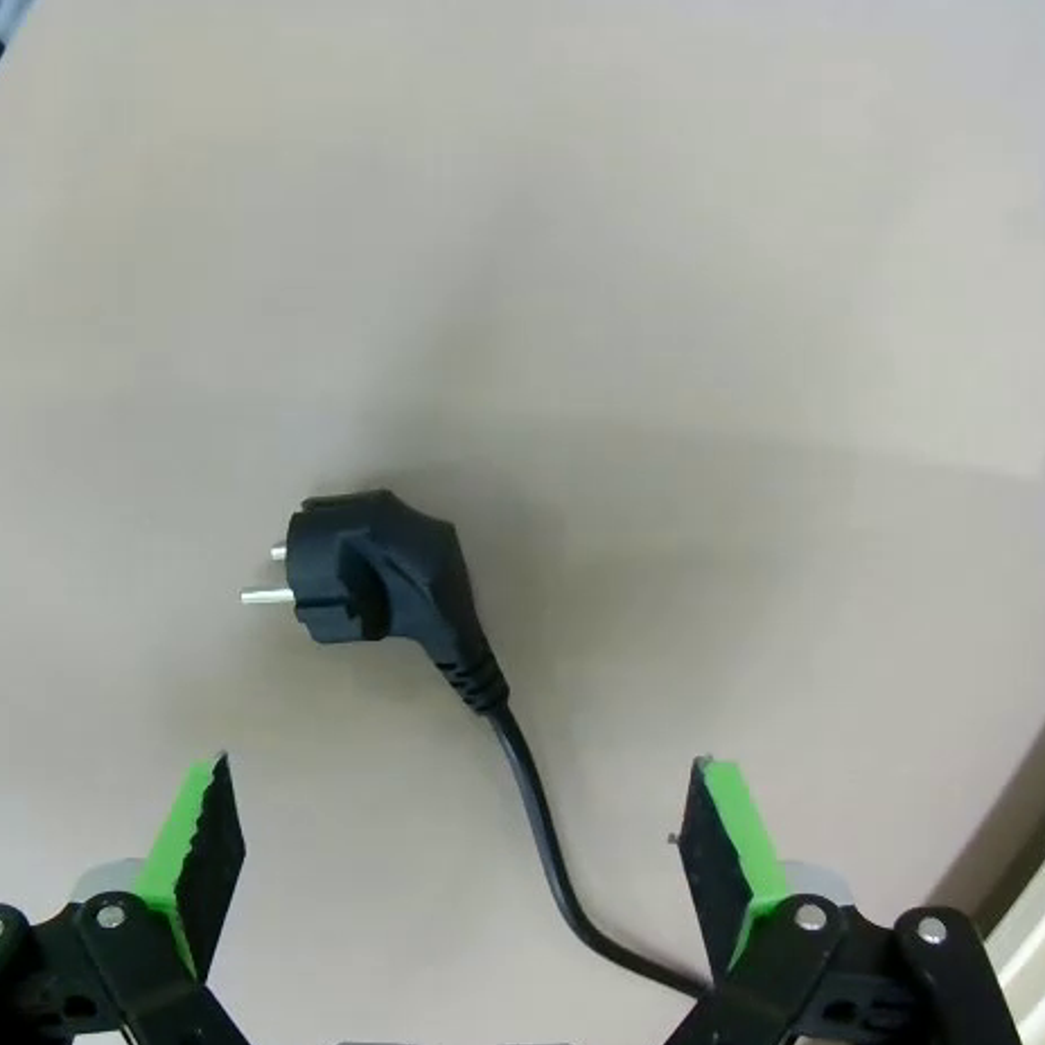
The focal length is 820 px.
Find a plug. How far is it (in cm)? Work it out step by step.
Pixel: (375, 567)
Edge pixels: (379, 640), (441, 520)
Size in the image = √((441 - 379)² + (640 - 520)²) = 135 px
True size ≈ 3.2 cm
Depth = focal length × true size / size in the image = 820 × 3.2 / 135 = 19.4 cm
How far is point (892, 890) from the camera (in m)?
0.24
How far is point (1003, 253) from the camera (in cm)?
19.3
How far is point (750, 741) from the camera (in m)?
0.23
